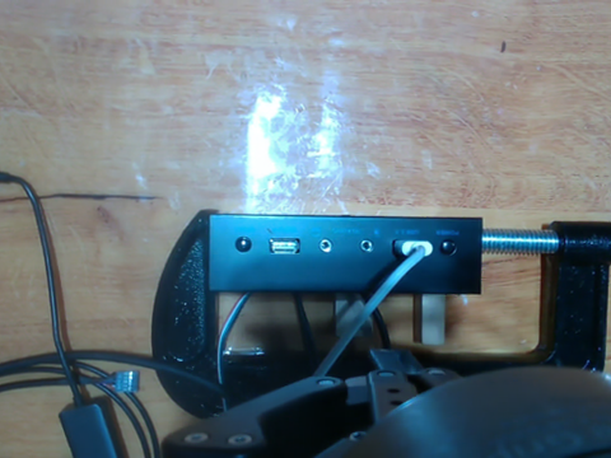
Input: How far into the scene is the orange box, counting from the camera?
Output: I can't find the orange box in this picture.
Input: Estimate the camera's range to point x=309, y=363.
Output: 38.1 centimeters.
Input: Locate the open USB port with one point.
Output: x=284, y=246
